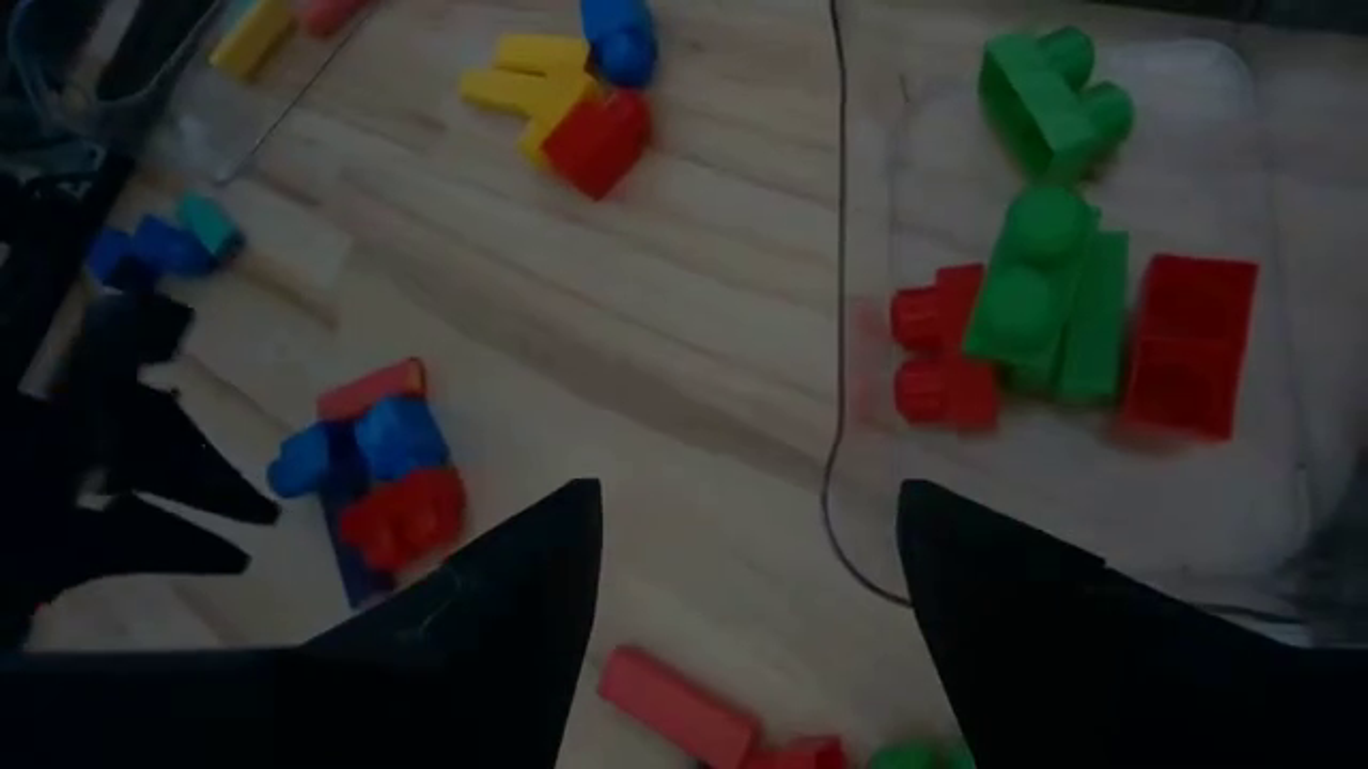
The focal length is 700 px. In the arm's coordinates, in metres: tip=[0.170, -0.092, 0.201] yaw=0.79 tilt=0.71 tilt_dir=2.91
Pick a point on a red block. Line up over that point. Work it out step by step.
Red block: at (400, 381)
Where the gripper would land: (918, 536)
Error right in the image ≈ -0.288 m
Error up in the image ≈ 0.092 m
Image right, in the arm's axes = (cos(yaw), sin(yaw)) = (cos(0.79), sin(0.79)) = (0.704, 0.710)
Image up, in the arm's axes = (-sin(yaw), cos(yaw)) = (-0.710, 0.704)
Move = error right × image right + error up × image up = -0.288 × (0.704, 0.710) + 0.092 × (-0.710, 0.704) = (-0.268, -0.140) m
New position = tip + move = (0.170, -0.092) + (-0.268, -0.140) = (-0.098, -0.232) m
Length of the move = √((-0.268)² + (-0.140)²) = 0.302 m
Lined up before moving (within 0.02 m)? 0.302 ≥ 0.02, so no
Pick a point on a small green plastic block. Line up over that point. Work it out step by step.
Small green plastic block: at (1061, 120)
Where the gripper would land: (918, 536)
Error right in the image ≈ 0.072 m
Error up in the image ≈ 0.164 m
Image right, in the arm's axes = (cos(yaw), sin(yaw)) = (cos(0.79), sin(0.79)) = (0.704, 0.710)
Image up, in the arm's axes = (-sin(yaw), cos(yaw)) = (-0.710, 0.704)
Move = error right × image right + error up × image up = 0.072 × (0.704, 0.710) + 0.164 × (-0.710, 0.704) = (-0.066, 0.167) m
New position = tip + move = (0.170, -0.092) + (-0.066, 0.167) = (0.104, 0.075) m
Length of the move = √((-0.066)² + 0.167²) = 0.180 m
Lined up before moving (within 0.02 m)? 0.180 ≥ 0.02, so no
